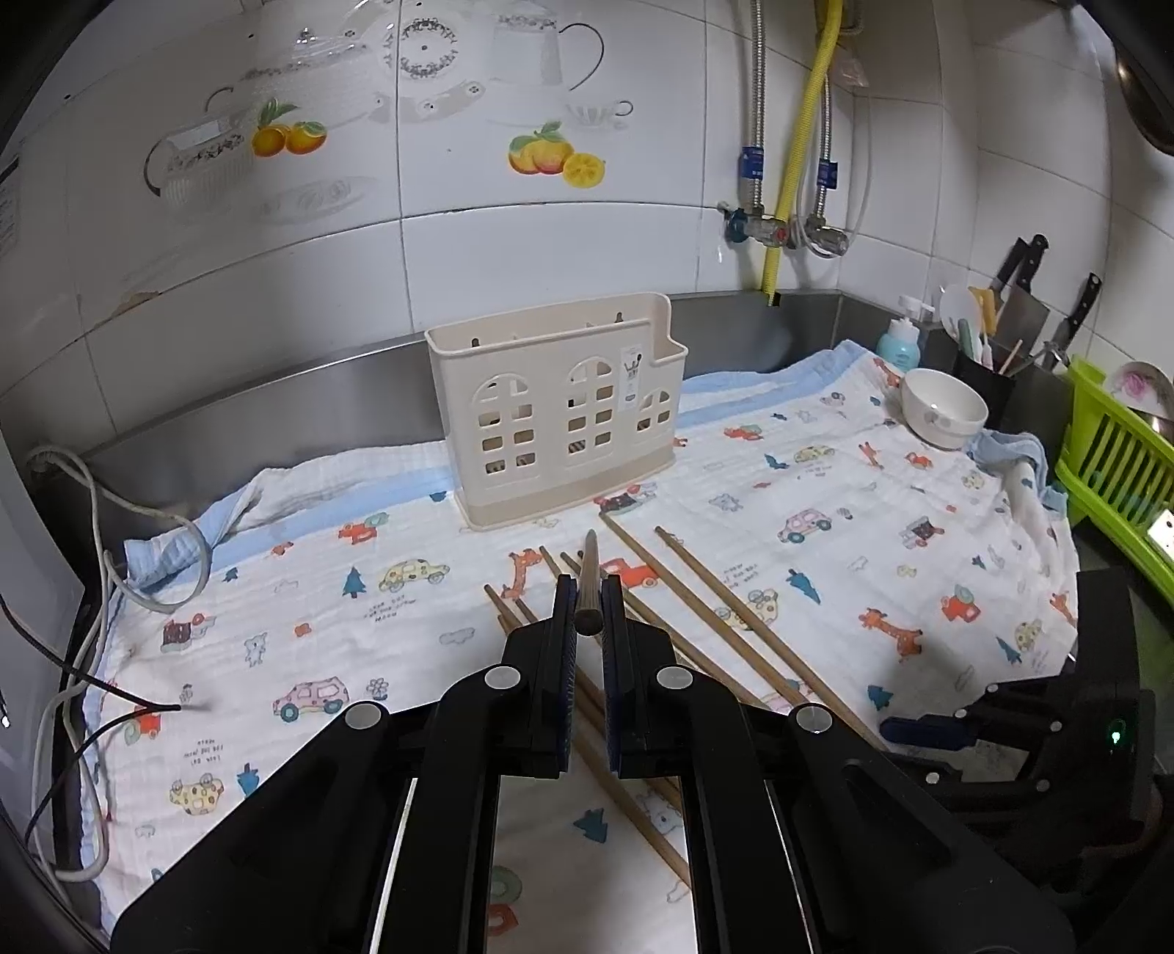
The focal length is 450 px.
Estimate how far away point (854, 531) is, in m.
0.329
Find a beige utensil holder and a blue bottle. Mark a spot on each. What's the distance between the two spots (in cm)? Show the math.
Beige utensil holder: at (557, 418), depth ≈ 30.7 cm
Blue bottle: at (900, 344), depth ≈ 50.2 cm
Difference in the image plane ≈ 47.2 cm
Depth difference = 50.2 - 30.7 = 19.5 cm
Straight-line distance = √(difference in the image plane² + depth difference²) = √(47.2² + 19.5²) = 51.1 cm
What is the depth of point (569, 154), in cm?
34.8
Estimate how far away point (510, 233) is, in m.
0.369
